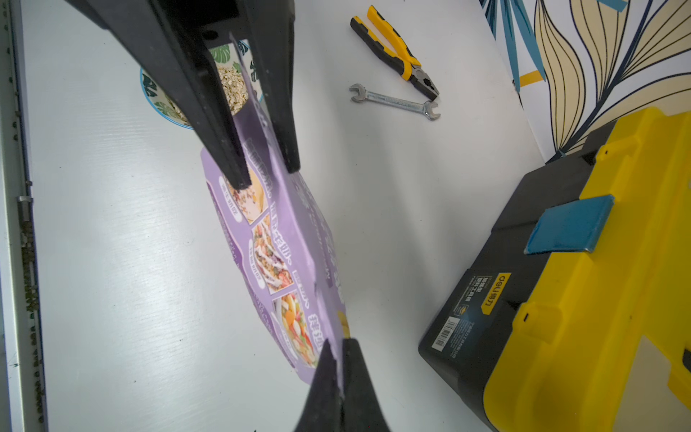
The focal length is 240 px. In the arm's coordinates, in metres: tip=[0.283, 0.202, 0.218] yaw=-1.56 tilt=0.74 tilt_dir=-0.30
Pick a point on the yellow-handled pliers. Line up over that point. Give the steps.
Yellow-handled pliers: pixel (401, 60)
Spot straight below the gripper: (293, 300)
Error right in the picture: about 0.149 m
Error up in the picture: about 0.334 m
Picture right, in the arm's axes = (cos(yaw), sin(yaw)) = (cos(-1.56), sin(-1.56)) = (0.011, -1.000)
Picture up, in the arm's axes = (-sin(yaw), cos(yaw)) = (1.000, 0.011)
Move = error right * picture right + error up * picture up = 0.149 * (0.011, -1.000) + 0.334 * (1.000, 0.011) = (0.336, -0.145) m
Goal = tip + move = (0.283, 0.202) + (0.336, -0.145) = (0.619, 0.057) m
Distance to move = sqrt(0.336^2 + (-0.145)^2) = 0.366 m
Lined up already (within 0.02 m)? 0.366 >= 0.02, so no
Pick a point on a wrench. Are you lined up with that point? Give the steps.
Wrench: pixel (423, 108)
Spot straight below the gripper: (293, 300)
Error right in the picture: about 0.190 m
Error up in the picture: about 0.270 m
Picture right, in the arm's axes = (cos(yaw), sin(yaw)) = (cos(-1.56), sin(-1.56)) = (0.011, -1.000)
Picture up, in the arm's axes = (-sin(yaw), cos(yaw)) = (1.000, 0.011)
Move = error right * picture right + error up * picture up = 0.190 * (0.011, -1.000) + 0.270 * (1.000, 0.011) = (0.272, -0.187) m
Goal = tip + move = (0.283, 0.202) + (0.272, -0.187) = (0.555, 0.015) m
Distance to move = sqrt(0.272^2 + (-0.187)^2) = 0.330 m
Lined up (within 0.02 m)? 0.330 >= 0.02, so no
